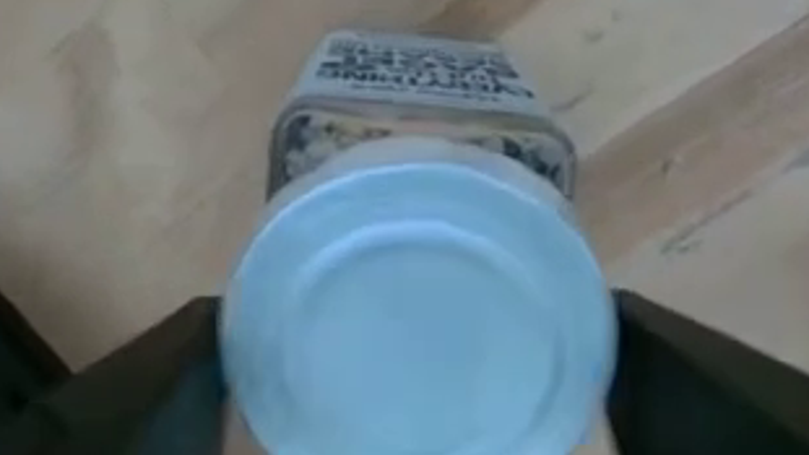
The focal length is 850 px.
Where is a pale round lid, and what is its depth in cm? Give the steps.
Pixel: (414, 308)
Endpoints: (245, 413), (587, 242)
Size in the image = √((587 − 245)² + (413 − 242)²) = 382 px
True size ≈ 4.4 cm
Distance from the camera = focal length × true size ÷ size in the image = 850 × 4.4 ÷ 382 = 9.8 cm
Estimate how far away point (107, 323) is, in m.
0.23
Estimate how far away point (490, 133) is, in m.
0.12
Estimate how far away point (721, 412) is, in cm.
7.6
